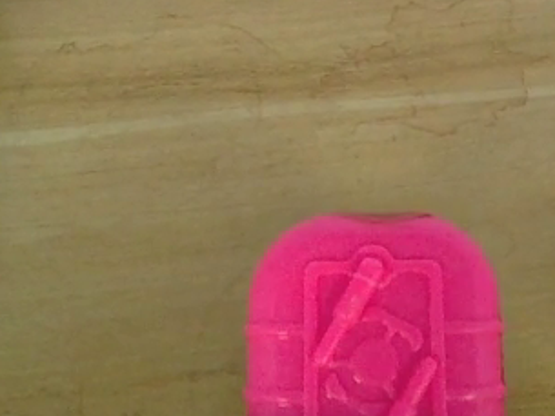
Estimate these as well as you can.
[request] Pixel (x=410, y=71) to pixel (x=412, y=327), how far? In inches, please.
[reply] 4.3in.
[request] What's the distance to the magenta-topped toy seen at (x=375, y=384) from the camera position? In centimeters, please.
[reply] 6.5cm.
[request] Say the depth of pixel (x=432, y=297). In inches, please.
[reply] 2.6in.
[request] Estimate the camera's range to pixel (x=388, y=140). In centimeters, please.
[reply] 15.3cm.
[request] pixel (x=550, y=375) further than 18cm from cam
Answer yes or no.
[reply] No.
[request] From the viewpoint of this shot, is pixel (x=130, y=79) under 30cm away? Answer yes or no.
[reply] Yes.
